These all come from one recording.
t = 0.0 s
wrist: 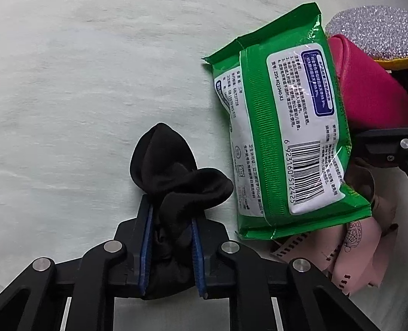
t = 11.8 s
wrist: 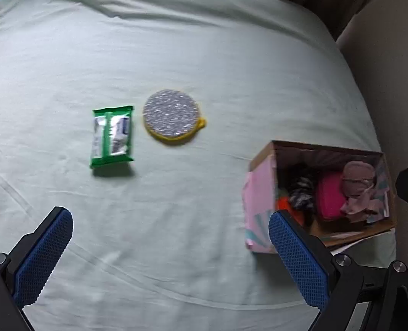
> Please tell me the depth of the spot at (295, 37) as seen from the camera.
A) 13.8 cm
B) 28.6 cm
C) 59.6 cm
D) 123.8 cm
C)
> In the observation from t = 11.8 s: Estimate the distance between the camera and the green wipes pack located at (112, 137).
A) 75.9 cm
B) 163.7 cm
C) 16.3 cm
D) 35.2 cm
D)
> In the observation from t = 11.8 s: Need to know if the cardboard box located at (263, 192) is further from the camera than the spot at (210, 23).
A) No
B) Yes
A)
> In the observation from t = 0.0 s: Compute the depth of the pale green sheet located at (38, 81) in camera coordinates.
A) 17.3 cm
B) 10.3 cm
B)
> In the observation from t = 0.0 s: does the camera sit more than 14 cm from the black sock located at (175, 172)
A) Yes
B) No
B)
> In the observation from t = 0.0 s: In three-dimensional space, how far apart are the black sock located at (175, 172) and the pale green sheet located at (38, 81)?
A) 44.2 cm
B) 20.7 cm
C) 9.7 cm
C)
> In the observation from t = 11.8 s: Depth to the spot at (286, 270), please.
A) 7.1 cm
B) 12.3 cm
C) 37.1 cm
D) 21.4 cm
C)
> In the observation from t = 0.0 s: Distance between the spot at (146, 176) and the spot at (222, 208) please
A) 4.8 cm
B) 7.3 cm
A)
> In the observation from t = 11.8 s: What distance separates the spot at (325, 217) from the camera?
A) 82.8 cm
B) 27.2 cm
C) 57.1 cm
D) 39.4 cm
D)
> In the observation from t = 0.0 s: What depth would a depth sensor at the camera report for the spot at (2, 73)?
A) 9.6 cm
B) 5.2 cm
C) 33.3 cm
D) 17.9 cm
A)
